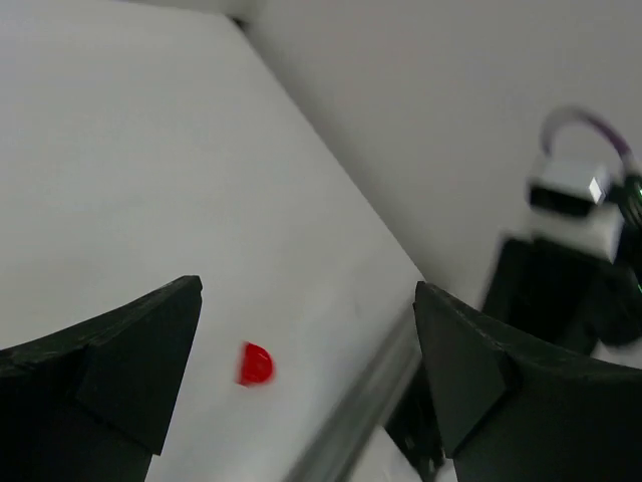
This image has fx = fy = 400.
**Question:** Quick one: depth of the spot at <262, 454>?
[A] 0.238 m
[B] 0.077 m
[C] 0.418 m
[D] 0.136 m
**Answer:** C

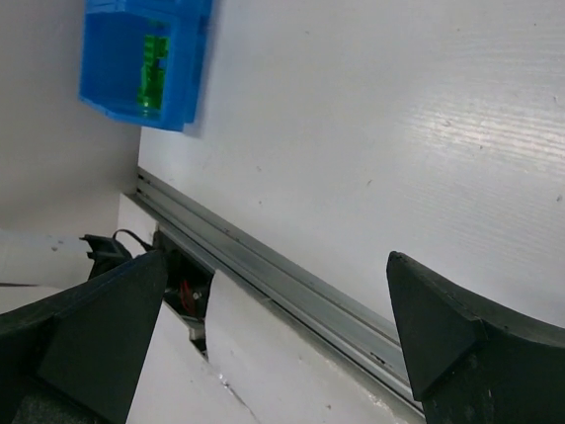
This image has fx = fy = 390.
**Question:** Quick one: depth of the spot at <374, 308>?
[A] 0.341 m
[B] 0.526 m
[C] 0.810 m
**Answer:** A

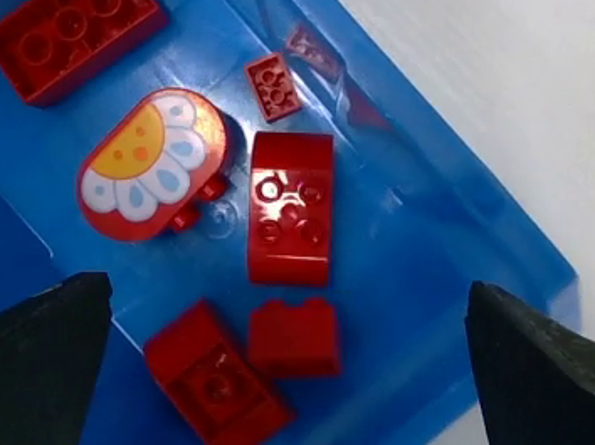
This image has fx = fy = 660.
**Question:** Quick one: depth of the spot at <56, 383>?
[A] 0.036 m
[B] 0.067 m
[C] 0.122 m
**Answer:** C

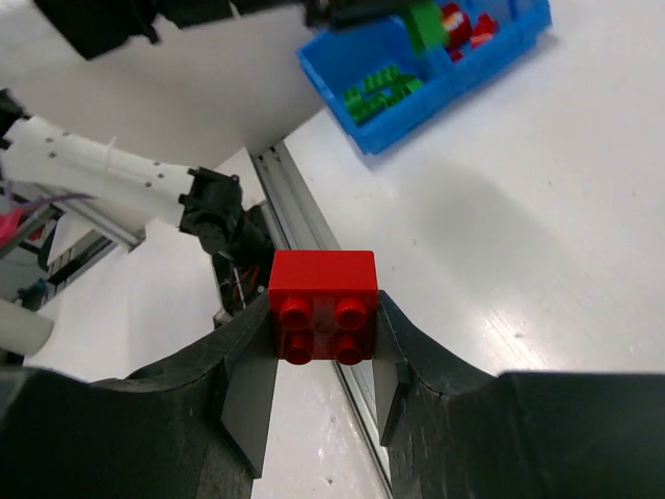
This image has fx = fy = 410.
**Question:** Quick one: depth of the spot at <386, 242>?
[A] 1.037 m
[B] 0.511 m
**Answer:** B

